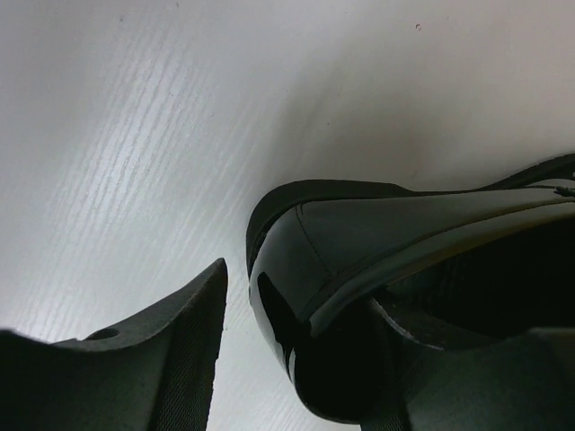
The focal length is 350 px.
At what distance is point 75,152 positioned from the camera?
17.0 cm

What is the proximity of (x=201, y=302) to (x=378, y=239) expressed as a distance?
64mm

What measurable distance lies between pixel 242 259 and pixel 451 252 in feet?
0.38

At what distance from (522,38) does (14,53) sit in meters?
0.24

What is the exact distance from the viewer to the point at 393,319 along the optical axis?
0.269ft

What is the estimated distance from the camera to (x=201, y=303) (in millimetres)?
98

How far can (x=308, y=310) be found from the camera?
0.370 feet

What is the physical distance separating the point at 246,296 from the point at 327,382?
10.0cm

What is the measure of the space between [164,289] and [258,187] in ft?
0.26

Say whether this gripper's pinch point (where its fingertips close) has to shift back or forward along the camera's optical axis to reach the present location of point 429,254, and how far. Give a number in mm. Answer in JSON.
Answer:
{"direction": "back", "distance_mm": 37}

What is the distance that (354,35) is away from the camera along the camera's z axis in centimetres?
16.7

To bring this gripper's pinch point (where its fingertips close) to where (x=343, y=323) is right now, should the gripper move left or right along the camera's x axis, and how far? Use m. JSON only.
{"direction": "right", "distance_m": 0.020}

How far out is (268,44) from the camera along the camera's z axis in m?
0.16

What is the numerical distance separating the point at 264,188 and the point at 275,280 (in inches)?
2.49

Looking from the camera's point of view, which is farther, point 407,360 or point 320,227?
point 320,227

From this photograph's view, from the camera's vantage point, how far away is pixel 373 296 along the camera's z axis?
0.10 meters

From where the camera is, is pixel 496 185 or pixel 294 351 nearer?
pixel 294 351

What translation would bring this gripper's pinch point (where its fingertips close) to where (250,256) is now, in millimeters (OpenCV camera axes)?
(-17, 0, 37)

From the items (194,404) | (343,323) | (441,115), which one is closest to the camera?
(194,404)

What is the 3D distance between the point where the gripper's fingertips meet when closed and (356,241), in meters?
0.04

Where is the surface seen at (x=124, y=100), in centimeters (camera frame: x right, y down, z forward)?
(-7.7, -5.5, 16.5)

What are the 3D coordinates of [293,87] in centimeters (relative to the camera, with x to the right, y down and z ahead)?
(0.4, -6.3, 17.2)

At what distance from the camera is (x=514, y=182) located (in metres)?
0.20

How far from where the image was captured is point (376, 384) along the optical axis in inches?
3.29

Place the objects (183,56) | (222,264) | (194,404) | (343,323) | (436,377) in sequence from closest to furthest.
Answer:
1. (436,377)
2. (194,404)
3. (343,323)
4. (222,264)
5. (183,56)

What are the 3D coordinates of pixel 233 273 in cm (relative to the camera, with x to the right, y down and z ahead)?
(-3.0, 3.3, 20.0)

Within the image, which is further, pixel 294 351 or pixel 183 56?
pixel 183 56
